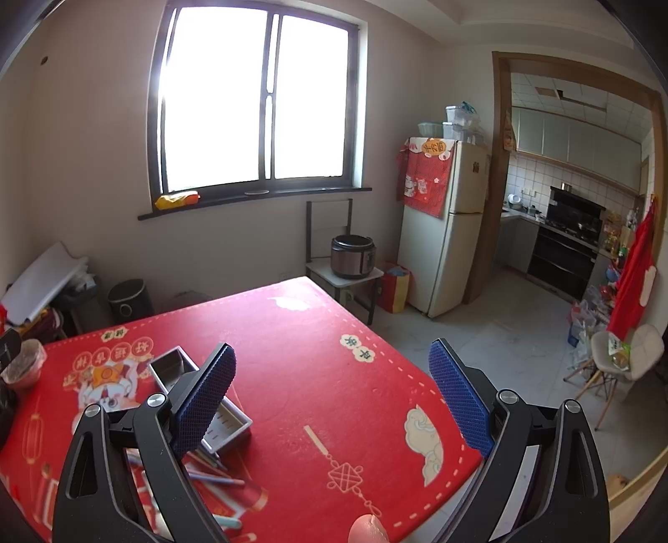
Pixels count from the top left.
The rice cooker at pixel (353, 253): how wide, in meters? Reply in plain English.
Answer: In reality, the rice cooker at pixel (353, 253) is 0.264 m wide.
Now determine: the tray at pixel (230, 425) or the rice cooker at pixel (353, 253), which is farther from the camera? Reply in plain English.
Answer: From the camera's viewpoint, the farther of the tray at pixel (230, 425) and the rice cooker at pixel (353, 253) is the rice cooker.
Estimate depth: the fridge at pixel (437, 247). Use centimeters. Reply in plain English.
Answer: The fridge at pixel (437, 247) is at a depth of 173.7 cm.
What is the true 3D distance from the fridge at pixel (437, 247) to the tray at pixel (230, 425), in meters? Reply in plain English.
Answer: As the crow flies, the fridge at pixel (437, 247) to the tray at pixel (230, 425) is 1.719 m.
